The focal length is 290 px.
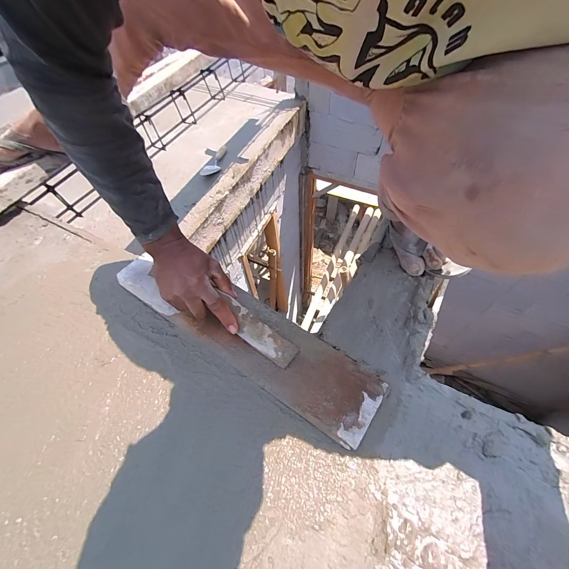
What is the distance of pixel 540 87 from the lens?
0.447 ft

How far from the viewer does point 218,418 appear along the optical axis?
38.3cm

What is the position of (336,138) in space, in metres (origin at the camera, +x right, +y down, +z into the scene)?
(0.379, -1.069, 2.084)

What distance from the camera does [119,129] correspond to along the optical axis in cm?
32.2

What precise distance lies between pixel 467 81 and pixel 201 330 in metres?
0.42

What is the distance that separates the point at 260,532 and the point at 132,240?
1277 mm

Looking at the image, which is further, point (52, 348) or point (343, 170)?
point (343, 170)

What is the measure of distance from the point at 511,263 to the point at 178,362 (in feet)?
1.36

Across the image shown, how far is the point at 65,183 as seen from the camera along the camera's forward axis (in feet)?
2.58

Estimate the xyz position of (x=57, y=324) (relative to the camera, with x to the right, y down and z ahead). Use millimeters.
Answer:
(-380, 67, 478)

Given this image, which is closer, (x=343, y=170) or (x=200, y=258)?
(x=200, y=258)

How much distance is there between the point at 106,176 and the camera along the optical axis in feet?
1.09

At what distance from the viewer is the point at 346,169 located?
2.17 meters

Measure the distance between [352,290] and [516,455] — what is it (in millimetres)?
290

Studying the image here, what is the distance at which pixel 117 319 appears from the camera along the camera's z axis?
47.8cm

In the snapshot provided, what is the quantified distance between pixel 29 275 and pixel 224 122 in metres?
1.66

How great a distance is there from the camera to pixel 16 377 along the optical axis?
422mm

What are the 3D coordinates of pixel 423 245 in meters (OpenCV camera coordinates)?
(0.235, -0.066, 0.482)

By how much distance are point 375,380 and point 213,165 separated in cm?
147.5

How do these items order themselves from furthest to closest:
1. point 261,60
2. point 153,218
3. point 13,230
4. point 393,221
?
point 13,230 > point 393,221 > point 261,60 > point 153,218

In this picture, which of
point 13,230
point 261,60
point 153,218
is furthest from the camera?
point 13,230

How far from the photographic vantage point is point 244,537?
0.31 m

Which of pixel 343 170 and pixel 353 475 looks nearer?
pixel 353 475
